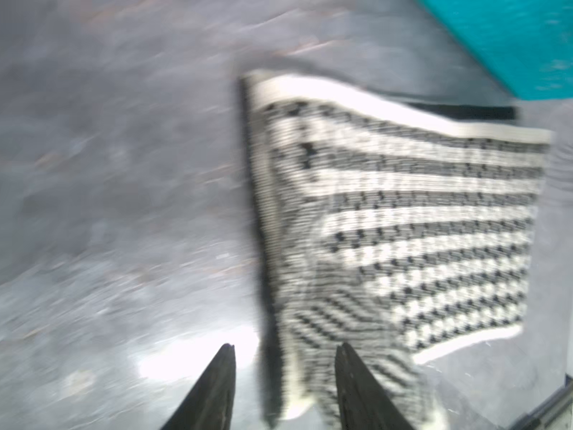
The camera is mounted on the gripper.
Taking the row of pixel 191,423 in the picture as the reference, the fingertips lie above it.
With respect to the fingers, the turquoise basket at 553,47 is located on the right.
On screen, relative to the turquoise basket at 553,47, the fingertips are lower.
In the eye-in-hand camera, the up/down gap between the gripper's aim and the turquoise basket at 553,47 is 11.9cm up.
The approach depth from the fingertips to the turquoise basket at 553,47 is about 20.3cm.
